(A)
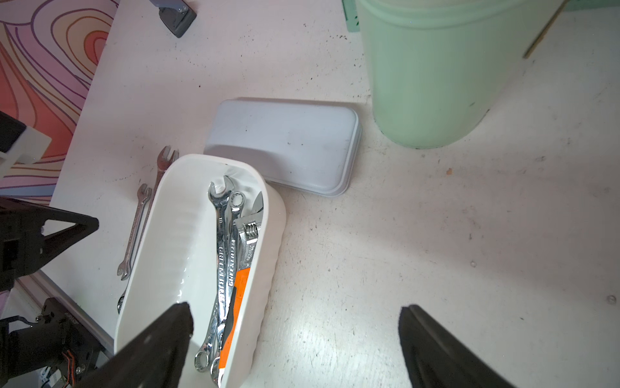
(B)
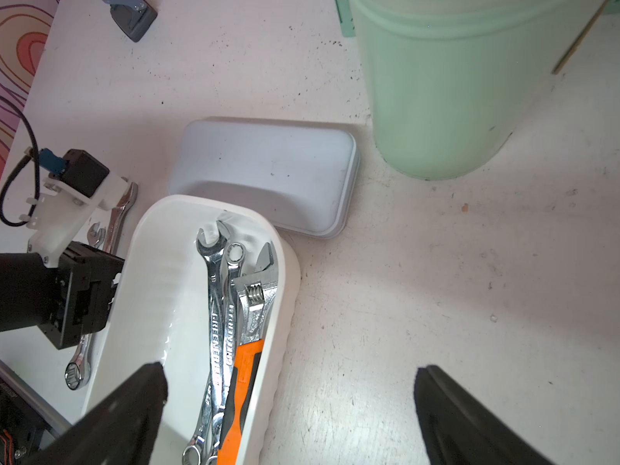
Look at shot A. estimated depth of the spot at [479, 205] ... 195mm.
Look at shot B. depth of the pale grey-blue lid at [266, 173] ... 251mm.
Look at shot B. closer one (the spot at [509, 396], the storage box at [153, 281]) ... The spot at [509, 396].
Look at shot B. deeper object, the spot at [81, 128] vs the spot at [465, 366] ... The spot at [81, 128].
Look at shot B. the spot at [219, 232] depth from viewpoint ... 251mm.
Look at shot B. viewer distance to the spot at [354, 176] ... 242mm.
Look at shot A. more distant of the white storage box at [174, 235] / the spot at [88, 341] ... The spot at [88, 341].
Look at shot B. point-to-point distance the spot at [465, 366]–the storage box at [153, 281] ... 284mm.
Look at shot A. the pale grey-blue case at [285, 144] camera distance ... 257mm.
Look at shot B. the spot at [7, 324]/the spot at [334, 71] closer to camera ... The spot at [7, 324].
